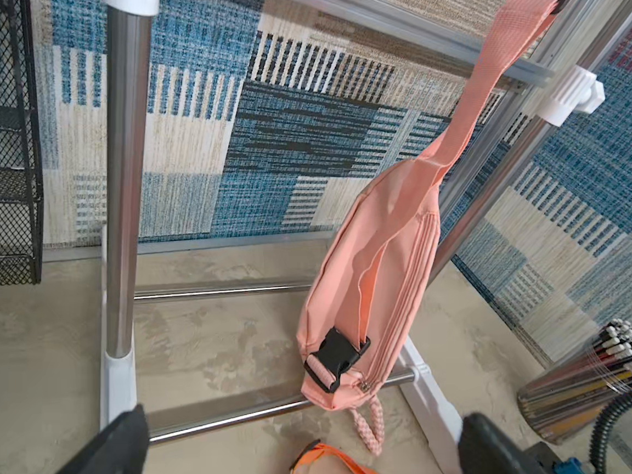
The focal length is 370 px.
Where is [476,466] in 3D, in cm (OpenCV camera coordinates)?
(3.8, 5.0, 8.9)

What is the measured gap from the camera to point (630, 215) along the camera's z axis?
632mm

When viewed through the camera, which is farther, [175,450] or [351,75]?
[351,75]

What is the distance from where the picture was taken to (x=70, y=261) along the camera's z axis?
1.581ft

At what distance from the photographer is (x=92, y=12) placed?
358 mm

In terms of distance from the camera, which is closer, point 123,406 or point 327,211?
point 123,406

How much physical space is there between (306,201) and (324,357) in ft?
1.178

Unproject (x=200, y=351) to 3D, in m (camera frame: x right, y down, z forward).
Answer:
(-0.146, 0.133, 0.462)

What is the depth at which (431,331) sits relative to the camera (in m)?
0.657

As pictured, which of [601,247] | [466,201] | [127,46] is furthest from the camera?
[466,201]

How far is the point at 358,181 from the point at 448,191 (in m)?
0.285

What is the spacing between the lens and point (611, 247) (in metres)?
0.657

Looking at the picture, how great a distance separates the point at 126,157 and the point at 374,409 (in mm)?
410

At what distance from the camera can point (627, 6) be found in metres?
0.325

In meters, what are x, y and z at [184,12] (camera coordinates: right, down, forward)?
(-0.146, -0.233, 0.397)

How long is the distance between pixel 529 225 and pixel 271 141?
558 mm

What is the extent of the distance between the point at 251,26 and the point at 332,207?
14.42 inches

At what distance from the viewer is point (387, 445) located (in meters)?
0.471

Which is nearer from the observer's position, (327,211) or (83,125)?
(83,125)

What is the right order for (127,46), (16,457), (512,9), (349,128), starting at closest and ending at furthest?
(127,46)
(512,9)
(16,457)
(349,128)

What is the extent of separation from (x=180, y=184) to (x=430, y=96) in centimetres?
45.9

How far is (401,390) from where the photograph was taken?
538 mm

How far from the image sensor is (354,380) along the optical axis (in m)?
0.424
